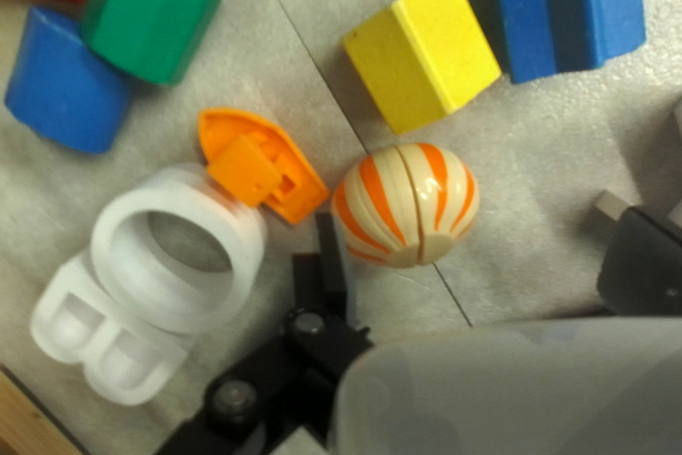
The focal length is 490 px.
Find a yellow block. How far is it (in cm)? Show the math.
Pixel: (418, 49)
Edges: (394, 2), (455, 110)
Size in pixels = √((455 − 394)² + (110 − 2)²) = 124 px
True size ≈ 3.9 cm
Depth = focal length × true size ÷ size in pixels = 490 × 3.9 ÷ 124 = 15.4 cm
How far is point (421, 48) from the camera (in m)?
0.156
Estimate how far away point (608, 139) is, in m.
0.193
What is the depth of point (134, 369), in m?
0.221
